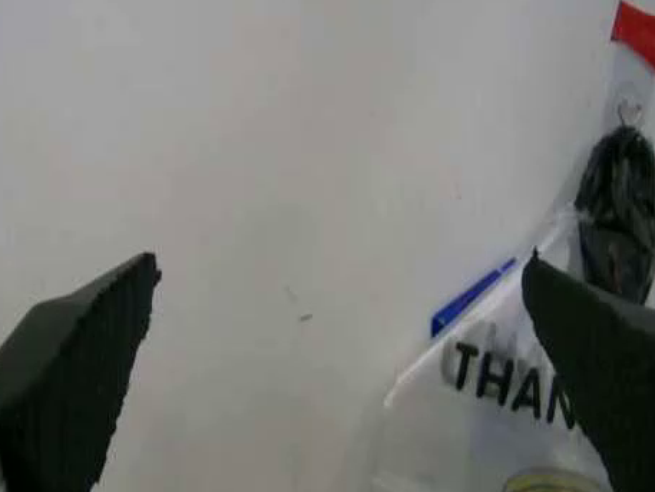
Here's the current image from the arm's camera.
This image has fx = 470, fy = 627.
Q: Give the depth of the spot at 416,135 relative to the camera. Report lengths in inches. Digits only.
A: 15.3
Q: The spot at 238,205 and the spot at 416,135: distance in inches? Digits only.
A: 5.9
Q: what depth is the spot at 199,238 at
Report lengths in inches. Digits only.
A: 14.5
Q: What is the distance between the camera and the spot at 453,55 in inches? Digits only.
A: 15.2
Q: I want to know how far the spot at 182,49 is from the spot at 287,372. Report lengths in inches. Digits only.
A: 8.3
